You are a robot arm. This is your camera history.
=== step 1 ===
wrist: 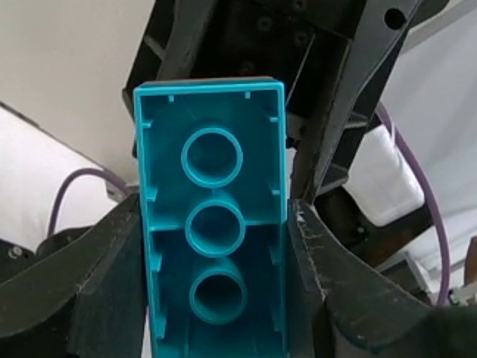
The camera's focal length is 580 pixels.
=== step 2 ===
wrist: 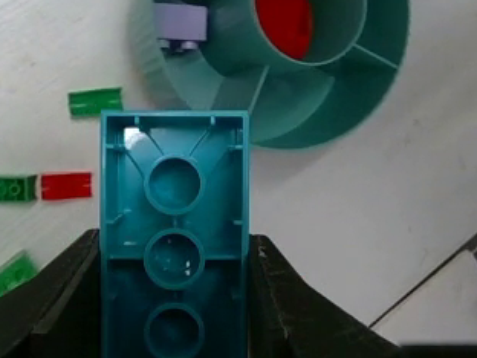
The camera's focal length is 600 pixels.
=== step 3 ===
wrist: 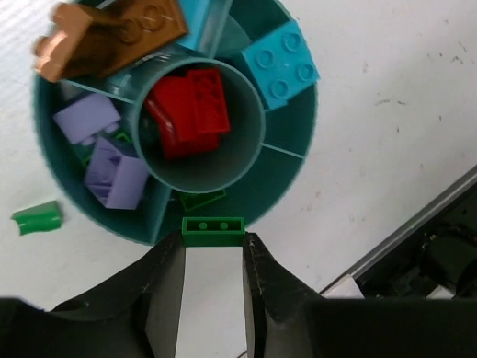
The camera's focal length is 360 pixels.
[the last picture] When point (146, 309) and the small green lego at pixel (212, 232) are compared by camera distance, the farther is the small green lego at pixel (212, 232).
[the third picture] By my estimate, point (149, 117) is 20 cm from the camera.
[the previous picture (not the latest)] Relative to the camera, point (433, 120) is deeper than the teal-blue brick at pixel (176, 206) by 34 cm.
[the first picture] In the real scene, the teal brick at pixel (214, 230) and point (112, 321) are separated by 4 cm, point to point.
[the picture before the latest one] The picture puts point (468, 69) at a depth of 47 cm.
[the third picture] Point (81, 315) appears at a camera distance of 6 cm.
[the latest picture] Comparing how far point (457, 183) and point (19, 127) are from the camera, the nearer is point (19, 127).
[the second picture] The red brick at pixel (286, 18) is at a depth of 33 cm.
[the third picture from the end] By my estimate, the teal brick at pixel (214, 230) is 13 cm from the camera.
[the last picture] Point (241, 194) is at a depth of 25 cm.
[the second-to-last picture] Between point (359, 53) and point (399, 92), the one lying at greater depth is point (399, 92).
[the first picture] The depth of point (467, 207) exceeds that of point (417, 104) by 111 cm.
